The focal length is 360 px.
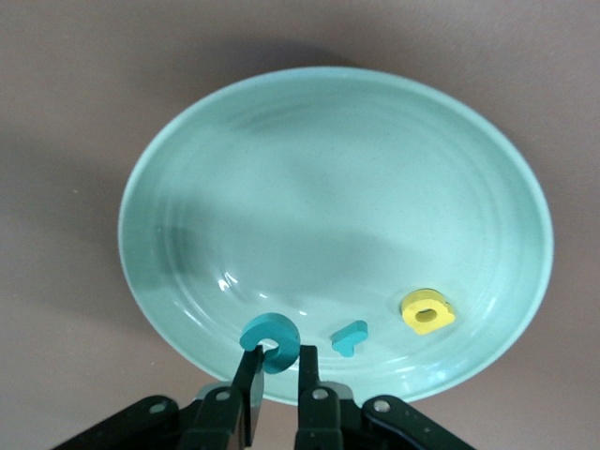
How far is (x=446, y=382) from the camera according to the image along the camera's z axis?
0.664ft

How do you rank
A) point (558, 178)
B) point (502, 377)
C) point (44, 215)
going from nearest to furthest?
point (558, 178)
point (44, 215)
point (502, 377)

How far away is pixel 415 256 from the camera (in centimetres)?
18.4

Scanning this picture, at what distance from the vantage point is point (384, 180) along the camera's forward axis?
164 mm

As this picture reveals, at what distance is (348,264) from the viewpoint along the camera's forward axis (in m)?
0.19

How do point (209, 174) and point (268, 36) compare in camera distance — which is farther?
point (209, 174)

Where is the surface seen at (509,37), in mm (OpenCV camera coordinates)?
(76, -70, 132)

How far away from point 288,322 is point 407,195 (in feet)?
0.26

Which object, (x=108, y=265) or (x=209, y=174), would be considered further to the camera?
(x=108, y=265)

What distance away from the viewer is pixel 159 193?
16.3cm

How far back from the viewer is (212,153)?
0.522ft

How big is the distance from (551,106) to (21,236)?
27.3 centimetres

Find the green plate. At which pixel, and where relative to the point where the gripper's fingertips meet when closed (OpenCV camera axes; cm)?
(233,151), offset (-2.0, -9.6, -0.4)

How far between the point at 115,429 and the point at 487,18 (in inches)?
7.03

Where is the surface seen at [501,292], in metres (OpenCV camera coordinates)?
(0.097, 0.031, 0.177)

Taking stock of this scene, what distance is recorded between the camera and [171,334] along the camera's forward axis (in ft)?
0.66

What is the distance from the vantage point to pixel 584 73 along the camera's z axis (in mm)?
136

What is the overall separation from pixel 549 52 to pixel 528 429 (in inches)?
10.17
